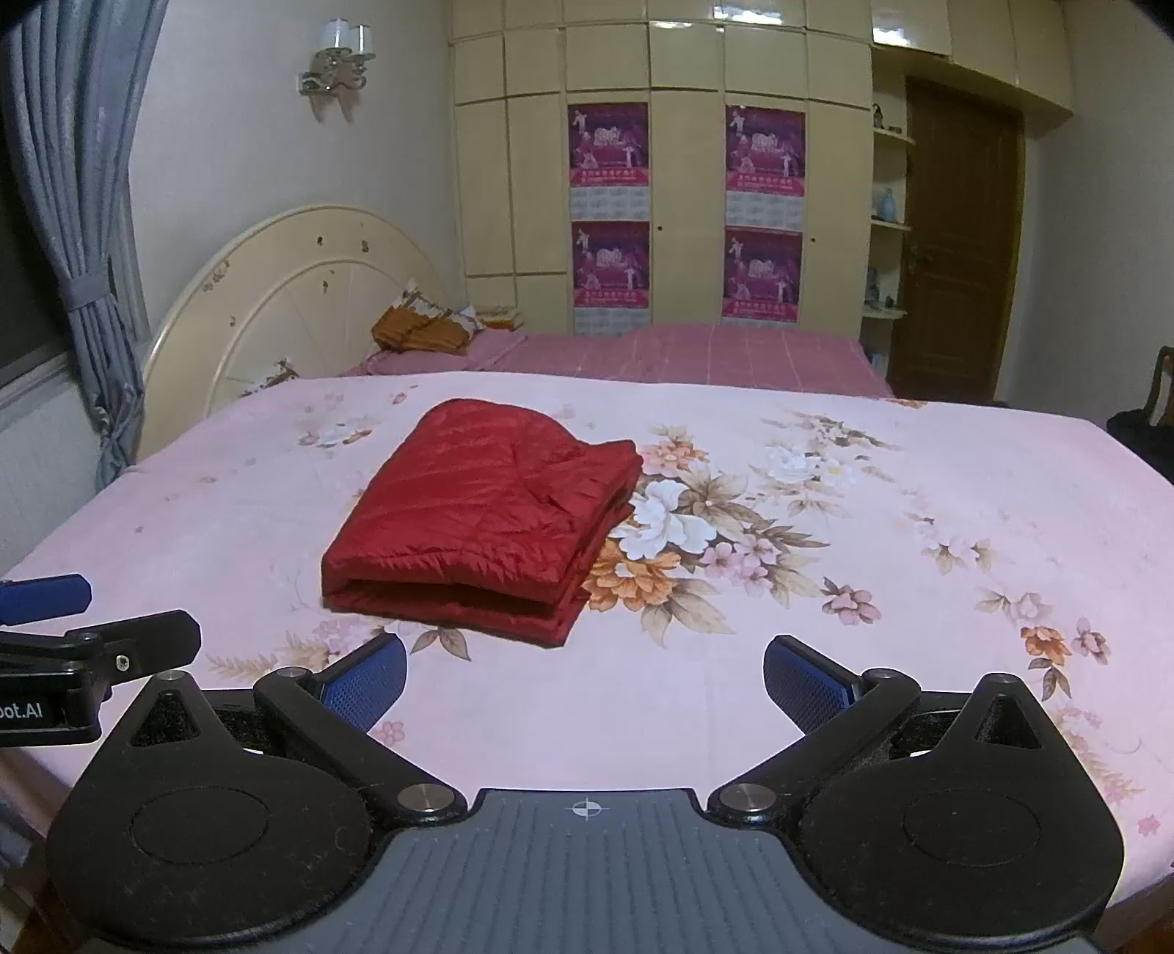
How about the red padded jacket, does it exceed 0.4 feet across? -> Yes
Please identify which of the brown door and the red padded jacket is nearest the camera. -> The red padded jacket
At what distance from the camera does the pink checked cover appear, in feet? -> 6.1 feet
